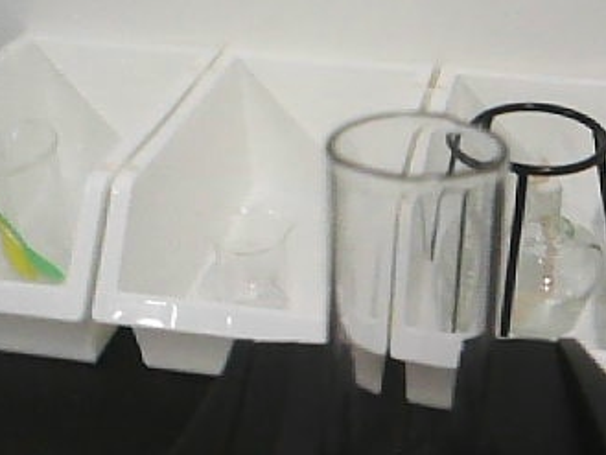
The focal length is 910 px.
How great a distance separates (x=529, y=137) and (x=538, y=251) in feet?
0.241

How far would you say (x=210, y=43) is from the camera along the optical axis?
2.195 ft

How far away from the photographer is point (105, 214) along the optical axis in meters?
0.524

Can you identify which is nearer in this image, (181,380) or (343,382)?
(343,382)

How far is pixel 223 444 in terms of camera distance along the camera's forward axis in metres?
0.096

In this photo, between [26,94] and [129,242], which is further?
[26,94]

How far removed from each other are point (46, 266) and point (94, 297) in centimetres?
10.7

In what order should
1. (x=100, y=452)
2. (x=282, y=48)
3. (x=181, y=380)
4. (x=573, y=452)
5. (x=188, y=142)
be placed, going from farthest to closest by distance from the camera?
(x=282, y=48) > (x=188, y=142) > (x=181, y=380) > (x=100, y=452) > (x=573, y=452)

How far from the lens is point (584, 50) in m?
0.593

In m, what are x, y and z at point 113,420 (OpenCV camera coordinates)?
(-0.103, 0.106, 0.527)

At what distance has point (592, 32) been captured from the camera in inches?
23.05

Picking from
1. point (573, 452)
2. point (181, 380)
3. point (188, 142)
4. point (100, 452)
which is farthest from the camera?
point (188, 142)

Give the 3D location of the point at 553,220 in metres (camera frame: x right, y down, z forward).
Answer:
(0.147, -0.004, 0.526)

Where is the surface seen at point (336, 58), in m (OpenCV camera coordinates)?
(0.023, -0.122, 0.649)

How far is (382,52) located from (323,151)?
3.39 inches

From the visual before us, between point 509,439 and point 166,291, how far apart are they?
478 mm

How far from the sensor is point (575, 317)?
21.72 inches

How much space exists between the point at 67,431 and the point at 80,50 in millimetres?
295

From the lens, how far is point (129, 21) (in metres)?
0.676

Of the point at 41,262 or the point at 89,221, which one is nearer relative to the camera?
the point at 89,221

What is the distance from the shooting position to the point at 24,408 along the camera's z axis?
1.774 feet

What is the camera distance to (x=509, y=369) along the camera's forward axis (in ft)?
0.355

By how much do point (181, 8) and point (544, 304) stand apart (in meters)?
0.333
